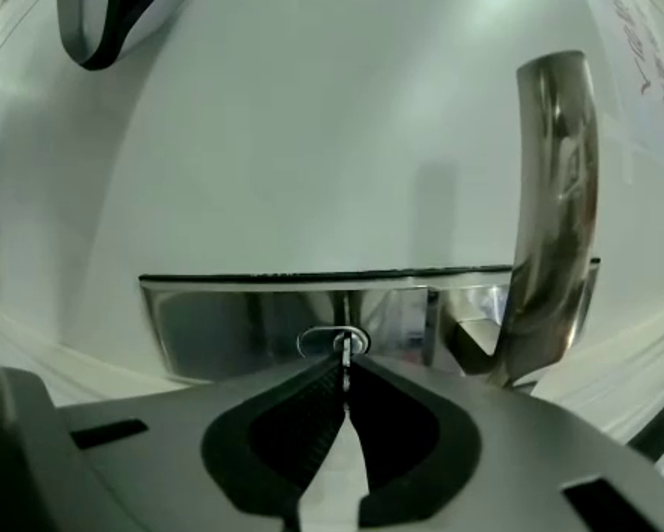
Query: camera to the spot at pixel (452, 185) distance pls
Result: 11.1 cm
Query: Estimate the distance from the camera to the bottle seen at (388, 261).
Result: This photo doesn't show any bottle.
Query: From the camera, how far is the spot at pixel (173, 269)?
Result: 13.0 cm
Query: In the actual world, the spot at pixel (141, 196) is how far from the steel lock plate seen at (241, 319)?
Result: 10.2 cm
